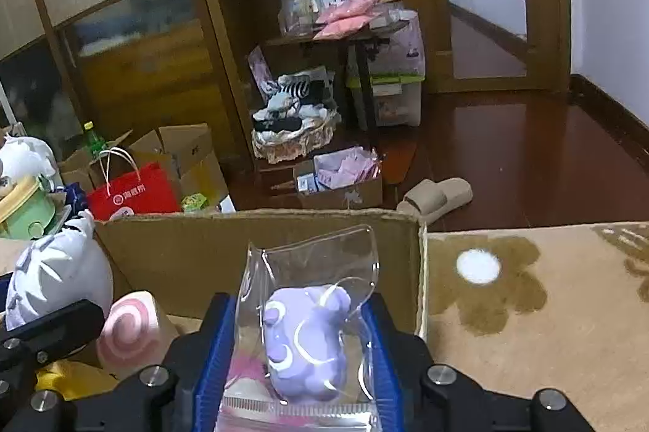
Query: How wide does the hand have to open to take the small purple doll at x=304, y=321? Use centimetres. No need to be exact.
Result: 2 centimetres
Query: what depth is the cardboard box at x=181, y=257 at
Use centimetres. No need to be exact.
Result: 25 centimetres
